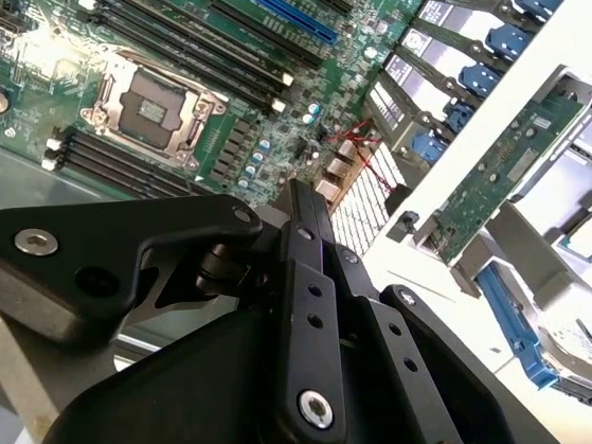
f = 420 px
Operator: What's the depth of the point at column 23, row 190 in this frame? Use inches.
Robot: Around 12.7 inches
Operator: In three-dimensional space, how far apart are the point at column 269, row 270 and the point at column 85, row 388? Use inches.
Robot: Around 1.9 inches
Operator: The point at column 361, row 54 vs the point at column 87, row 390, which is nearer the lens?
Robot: The point at column 87, row 390
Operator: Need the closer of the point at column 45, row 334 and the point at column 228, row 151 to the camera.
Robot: The point at column 45, row 334
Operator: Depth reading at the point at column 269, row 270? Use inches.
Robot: Around 4.0 inches
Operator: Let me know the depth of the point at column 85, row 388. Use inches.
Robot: Around 2.4 inches
